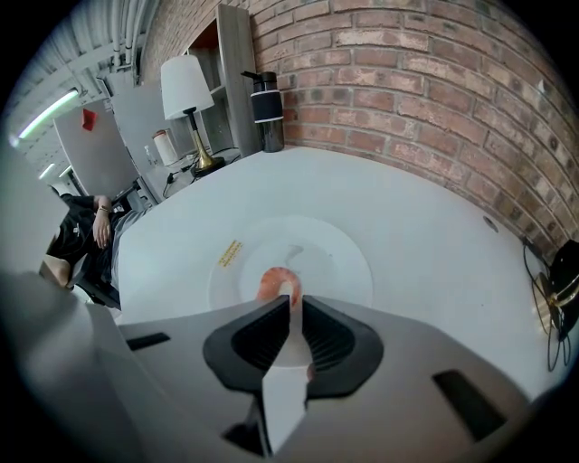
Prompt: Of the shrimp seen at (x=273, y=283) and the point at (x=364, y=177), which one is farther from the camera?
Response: The point at (x=364, y=177) is the farther one.

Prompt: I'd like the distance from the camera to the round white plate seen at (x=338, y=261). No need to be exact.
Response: 127 mm.

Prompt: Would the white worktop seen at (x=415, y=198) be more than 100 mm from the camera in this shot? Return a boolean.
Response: True

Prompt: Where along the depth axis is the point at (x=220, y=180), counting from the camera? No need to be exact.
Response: The depth is 294 mm.

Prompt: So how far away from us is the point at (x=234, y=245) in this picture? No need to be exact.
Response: Maybe 142 mm.

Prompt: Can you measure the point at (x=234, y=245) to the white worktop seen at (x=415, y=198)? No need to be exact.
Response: roughly 317 mm

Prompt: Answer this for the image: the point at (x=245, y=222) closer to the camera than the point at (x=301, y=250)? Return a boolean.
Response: False

